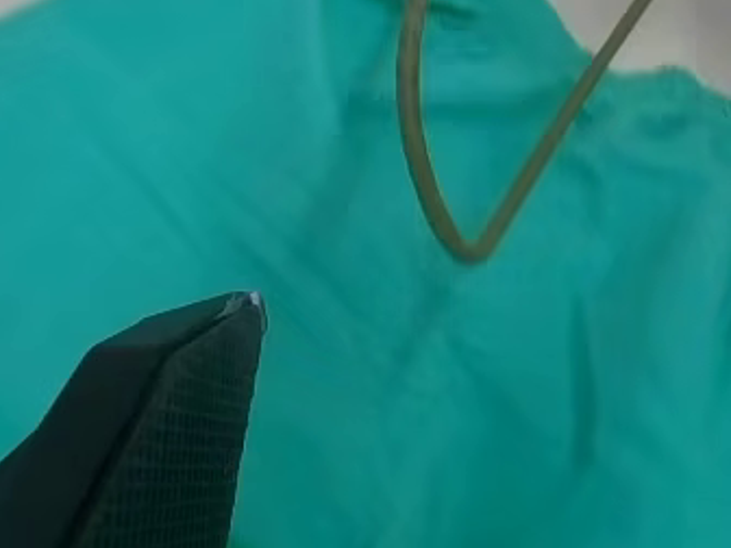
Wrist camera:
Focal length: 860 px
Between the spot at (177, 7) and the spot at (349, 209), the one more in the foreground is the spot at (349, 209).
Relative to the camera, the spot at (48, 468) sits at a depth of 2.7 inches.
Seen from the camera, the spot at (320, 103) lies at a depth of 10.8 inches.
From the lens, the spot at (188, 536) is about 3.3 inches away.
